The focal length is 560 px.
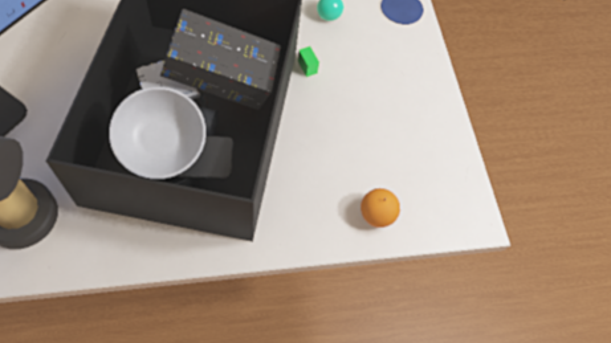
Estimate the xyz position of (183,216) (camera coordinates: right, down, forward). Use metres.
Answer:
(-0.193, 0.069, 0.891)

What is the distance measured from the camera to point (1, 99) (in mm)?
1001

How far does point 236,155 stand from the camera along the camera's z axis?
1.003 m

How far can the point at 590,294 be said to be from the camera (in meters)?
1.759

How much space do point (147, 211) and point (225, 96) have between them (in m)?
0.223

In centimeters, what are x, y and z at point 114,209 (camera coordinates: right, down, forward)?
(-31.2, 6.1, 92.1)

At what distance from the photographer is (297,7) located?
99.1 cm

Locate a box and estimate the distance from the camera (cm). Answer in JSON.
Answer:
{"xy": [222, 60], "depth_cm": 88.0}

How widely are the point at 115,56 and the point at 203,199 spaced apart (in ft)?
1.084

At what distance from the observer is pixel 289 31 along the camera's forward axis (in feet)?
3.456

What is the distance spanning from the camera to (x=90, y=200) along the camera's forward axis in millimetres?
902

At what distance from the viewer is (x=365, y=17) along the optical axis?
3.841 ft

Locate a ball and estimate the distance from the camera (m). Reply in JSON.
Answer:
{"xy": [330, 7], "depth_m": 1.111}

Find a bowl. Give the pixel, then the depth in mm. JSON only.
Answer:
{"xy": [157, 133], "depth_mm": 879}

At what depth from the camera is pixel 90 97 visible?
884mm

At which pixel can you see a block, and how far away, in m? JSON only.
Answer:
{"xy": [308, 61], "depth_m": 1.062}
